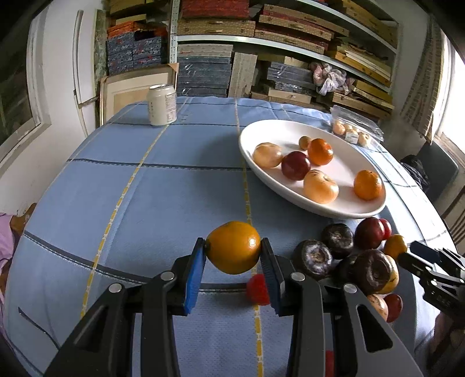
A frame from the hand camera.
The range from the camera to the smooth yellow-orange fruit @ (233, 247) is 10.8 centimeters.
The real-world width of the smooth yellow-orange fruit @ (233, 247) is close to 3.7 centimeters.
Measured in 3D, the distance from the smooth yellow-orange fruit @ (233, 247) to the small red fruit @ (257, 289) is 4.6 centimeters.
